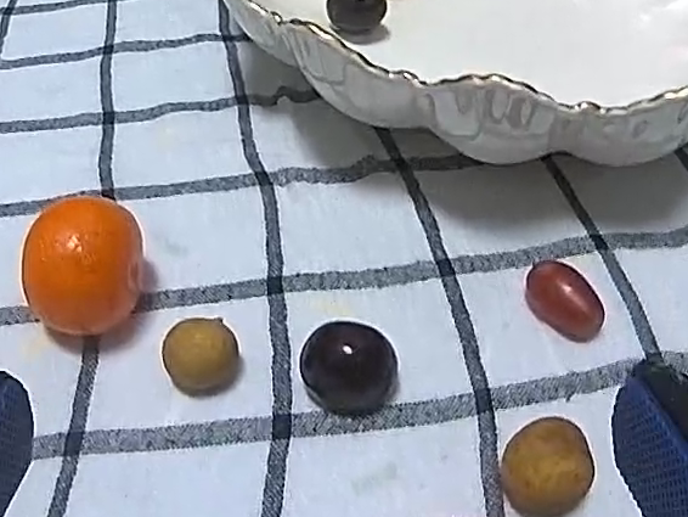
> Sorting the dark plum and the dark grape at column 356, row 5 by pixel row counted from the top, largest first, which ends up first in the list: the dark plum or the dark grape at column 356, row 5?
the dark plum
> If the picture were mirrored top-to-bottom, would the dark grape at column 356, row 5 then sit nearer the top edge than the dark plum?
no
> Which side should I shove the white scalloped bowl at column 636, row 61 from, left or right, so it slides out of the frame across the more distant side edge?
right
